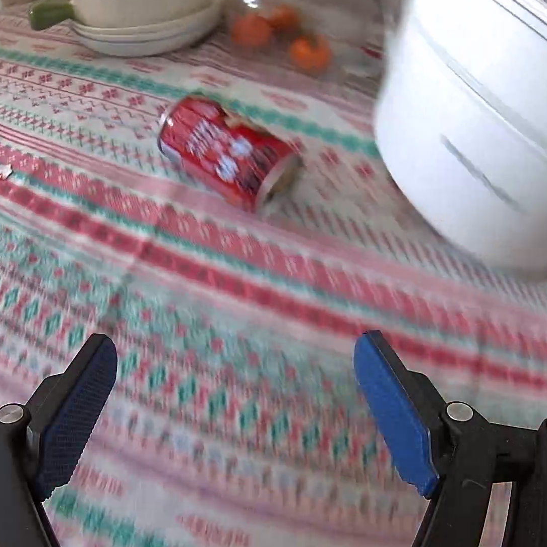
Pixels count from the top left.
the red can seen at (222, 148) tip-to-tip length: 8.9 cm.
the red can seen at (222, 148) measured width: 4.5 cm.
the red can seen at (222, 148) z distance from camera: 19.9 cm.
